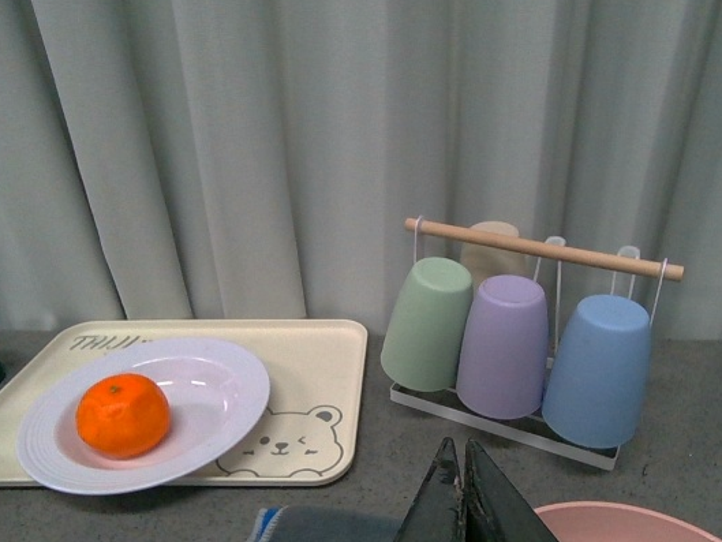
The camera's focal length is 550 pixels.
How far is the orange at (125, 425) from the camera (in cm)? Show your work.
True size ≈ 7.5 cm
Edge pixels: (109, 377), (135, 456)
Size in pixels = √((135 - 109)² + (456 - 377)²) = 83 px
Depth = focal length · true size / size in pixels = 550 · 7.5 / 83 = 49.7 cm
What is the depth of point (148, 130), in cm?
57.8
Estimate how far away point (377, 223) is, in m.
0.61
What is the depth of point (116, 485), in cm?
42.0
